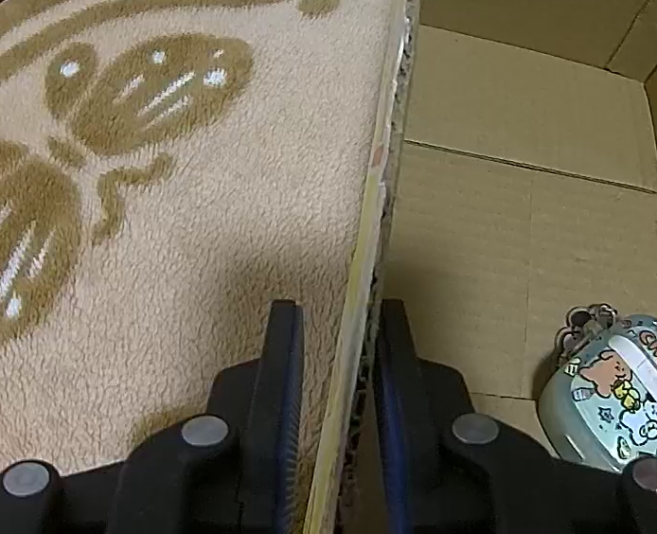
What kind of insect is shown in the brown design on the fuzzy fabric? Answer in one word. Butterfly
Depth of the surface at (296, 109) from the viewer? Reply in plain English. It's roughly 0.27 m from the lens.
How far into the scene is the open cardboard box seen at (535, 6), counting from the camera? Reply in plain English. The depth is 0.23 m.
Give me the depth of the surface at (163, 507). Reply in plain English. It's about 0.07 m away.
Give me the direct distance from the open cardboard box seen at (535, 6) to the surface at (10, 333). Reply in plain English. Close to 0.27 m.
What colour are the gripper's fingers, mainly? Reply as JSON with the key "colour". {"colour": "black"}
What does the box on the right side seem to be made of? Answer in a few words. Corrugated cardboard
